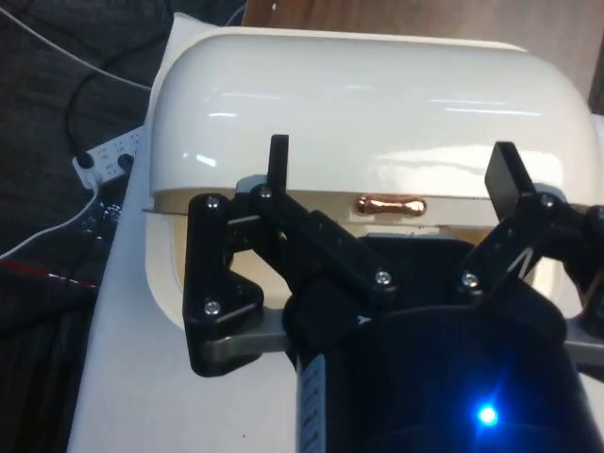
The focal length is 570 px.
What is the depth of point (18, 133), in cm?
144.5
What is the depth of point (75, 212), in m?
1.449
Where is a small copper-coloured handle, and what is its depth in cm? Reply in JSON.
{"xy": [370, 203], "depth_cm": 35.4}
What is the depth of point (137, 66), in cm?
143.7
